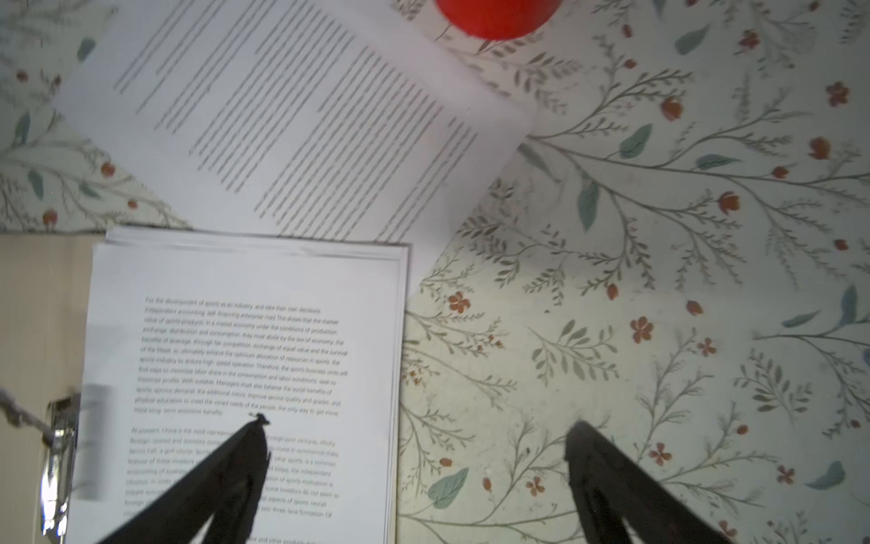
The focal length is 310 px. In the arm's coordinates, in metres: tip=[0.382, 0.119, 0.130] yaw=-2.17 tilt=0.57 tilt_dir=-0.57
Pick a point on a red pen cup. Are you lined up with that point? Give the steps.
Red pen cup: pixel (490, 19)
Where the gripper would land: (420, 360)
Gap right in the picture ~ 0.049 m
Gap up in the picture ~ 0.217 m
Picture right, in the arm's axes = (cos(yaw), sin(yaw)) = (cos(-2.17), sin(-2.17)) = (-0.564, -0.826)
Picture up, in the arm's axes = (-sin(yaw), cos(yaw)) = (0.826, -0.564)
Move = gap right * picture right + gap up * picture up = 0.049 * (-0.564, -0.826) + 0.217 * (0.826, -0.564) = (0.152, -0.163) m
New position = tip + move = (0.382, 0.119) + (0.152, -0.163) = (0.534, -0.044) m
Distance to move = sqrt(0.152**2 + (-0.163)**2) = 0.223 m
Lined up (within 0.02 m)? 0.223 >= 0.02, so no
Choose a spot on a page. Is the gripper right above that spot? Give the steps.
Page: pixel (224, 335)
Where the gripper would land: (420, 360)
Gap right in the picture ~ -0.138 m
Gap up in the picture ~ 0.016 m
Picture right, in the arm's axes = (cos(yaw), sin(yaw)) = (cos(-2.17), sin(-2.17)) = (-0.564, -0.826)
Picture up, in the arm's axes = (-sin(yaw), cos(yaw)) = (0.826, -0.564)
Move = gap right * picture right + gap up * picture up = -0.138 * (-0.564, -0.826) + 0.016 * (0.826, -0.564) = (0.091, 0.105) m
New position = tip + move = (0.382, 0.119) + (0.091, 0.105) = (0.473, 0.224) m
Distance to move = sqrt(0.091**2 + 0.105**2) = 0.139 m
Lined up (within 0.02 m)? 0.139 >= 0.02, so no
